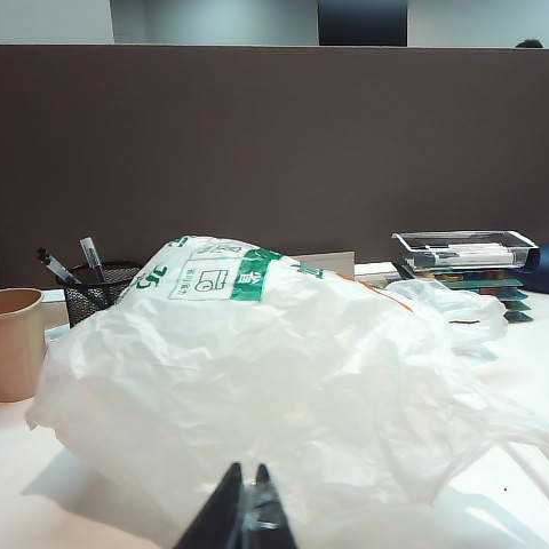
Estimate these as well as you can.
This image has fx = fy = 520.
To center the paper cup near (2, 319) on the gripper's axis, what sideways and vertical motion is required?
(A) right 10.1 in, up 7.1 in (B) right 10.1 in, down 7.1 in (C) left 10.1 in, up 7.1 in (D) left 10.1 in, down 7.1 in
D
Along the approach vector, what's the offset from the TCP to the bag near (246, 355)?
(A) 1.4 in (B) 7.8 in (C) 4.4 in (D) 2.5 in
B
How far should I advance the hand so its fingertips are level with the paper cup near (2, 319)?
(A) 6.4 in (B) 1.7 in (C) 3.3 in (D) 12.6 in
D
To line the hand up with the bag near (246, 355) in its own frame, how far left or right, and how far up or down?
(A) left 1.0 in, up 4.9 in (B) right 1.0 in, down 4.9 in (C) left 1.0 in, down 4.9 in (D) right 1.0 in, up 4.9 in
C
